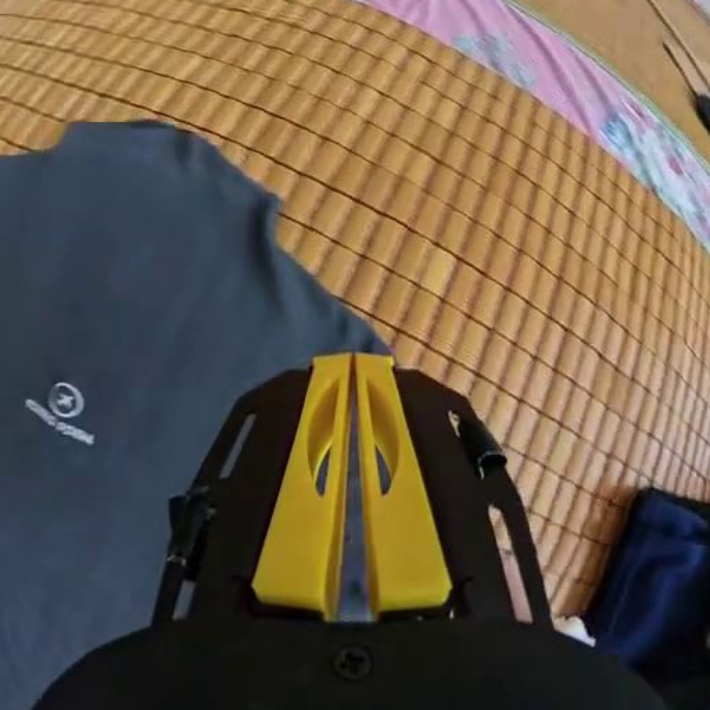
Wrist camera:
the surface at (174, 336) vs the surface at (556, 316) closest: surface at (174, 336)
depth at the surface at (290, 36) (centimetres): 34.4
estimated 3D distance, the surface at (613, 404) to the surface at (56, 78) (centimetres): 71.8
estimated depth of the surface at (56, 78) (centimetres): 29.0
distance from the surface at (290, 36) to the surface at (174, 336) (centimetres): 35.0
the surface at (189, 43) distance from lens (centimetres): 32.3
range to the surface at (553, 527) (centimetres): 33.7
